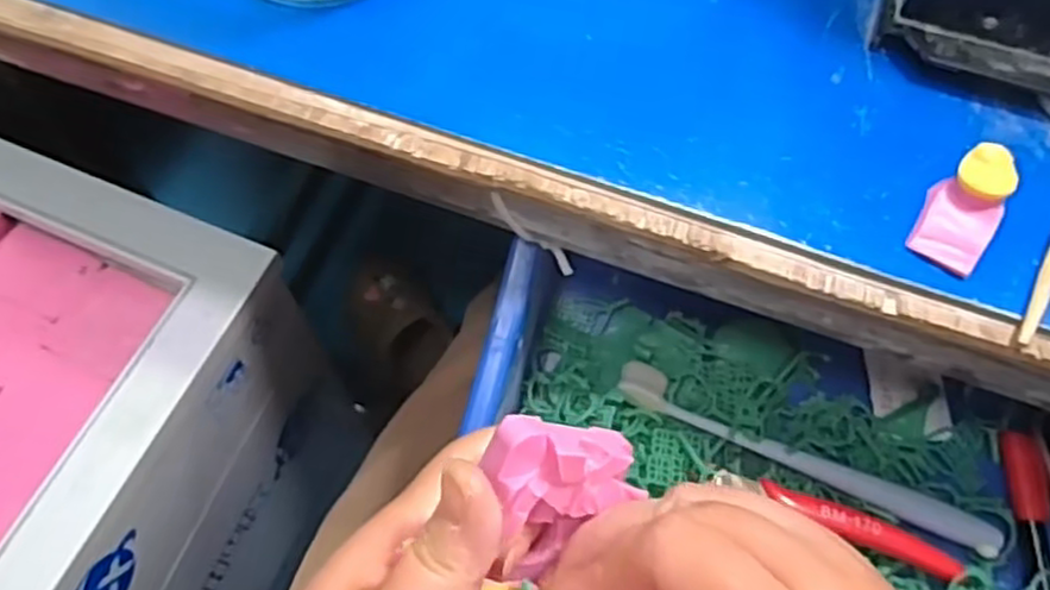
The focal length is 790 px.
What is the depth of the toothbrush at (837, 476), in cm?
37.6
